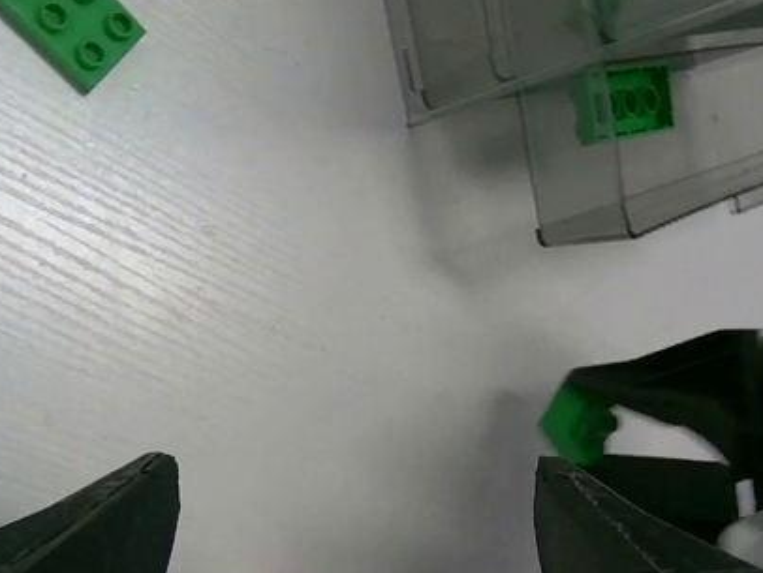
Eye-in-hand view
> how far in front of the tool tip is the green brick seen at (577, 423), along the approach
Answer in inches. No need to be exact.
Still 5 inches.
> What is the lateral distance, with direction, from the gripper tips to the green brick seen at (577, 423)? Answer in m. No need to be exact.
Roughly 0.10 meters to the right for the green brick seen at (577, 423).
